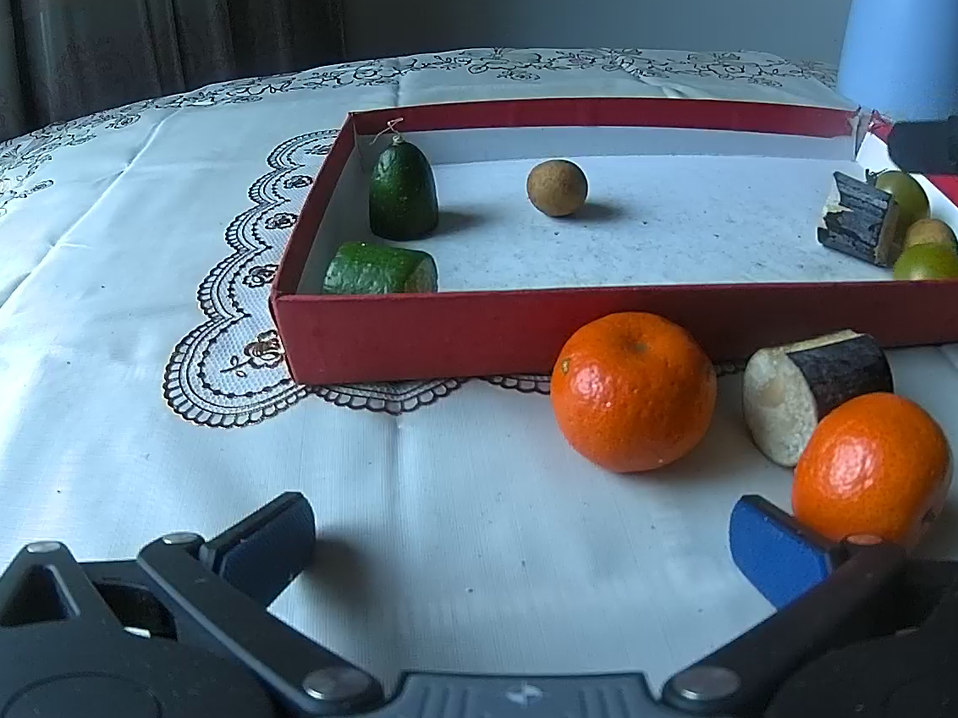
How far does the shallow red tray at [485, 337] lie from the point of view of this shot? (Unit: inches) 7.3in
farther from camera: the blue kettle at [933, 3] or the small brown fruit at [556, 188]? the blue kettle
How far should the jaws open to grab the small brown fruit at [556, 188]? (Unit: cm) 2.8cm
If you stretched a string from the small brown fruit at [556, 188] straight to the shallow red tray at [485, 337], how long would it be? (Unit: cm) 11.1cm
